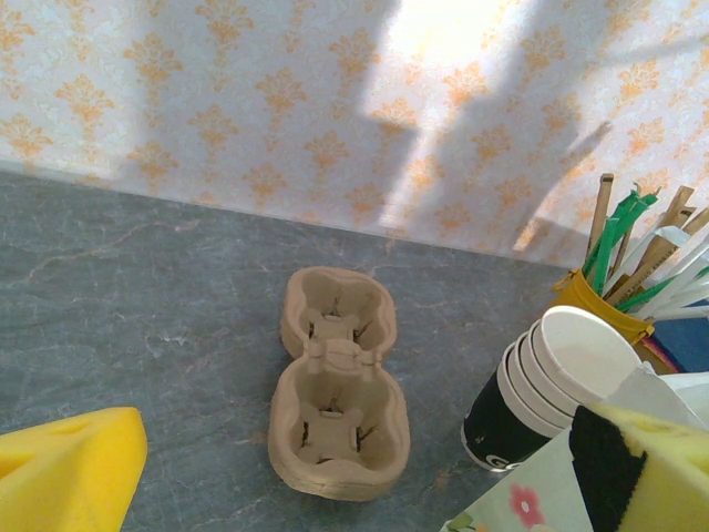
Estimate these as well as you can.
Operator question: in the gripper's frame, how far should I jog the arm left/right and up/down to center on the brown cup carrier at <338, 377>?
Left by 1.3 centimeters; down by 17.0 centimeters.
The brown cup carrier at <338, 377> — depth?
36.5 centimeters.
